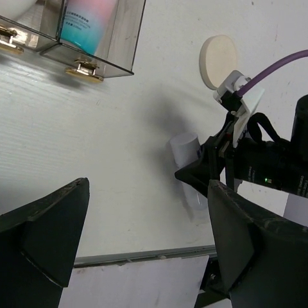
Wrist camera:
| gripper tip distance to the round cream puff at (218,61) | 13.5 inches |
